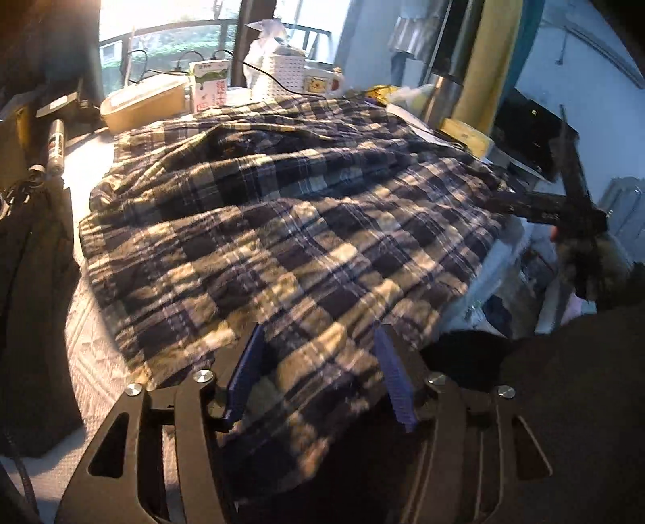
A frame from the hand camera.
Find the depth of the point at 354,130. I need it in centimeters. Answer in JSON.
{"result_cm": 33.4}
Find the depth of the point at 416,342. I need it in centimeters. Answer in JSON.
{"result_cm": 12.6}
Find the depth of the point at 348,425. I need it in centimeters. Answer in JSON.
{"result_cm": 9.8}
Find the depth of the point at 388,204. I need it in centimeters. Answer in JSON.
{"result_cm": 20.8}
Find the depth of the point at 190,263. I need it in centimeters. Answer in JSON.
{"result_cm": 13.4}
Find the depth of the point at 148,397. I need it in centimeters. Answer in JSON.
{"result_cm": 6.3}
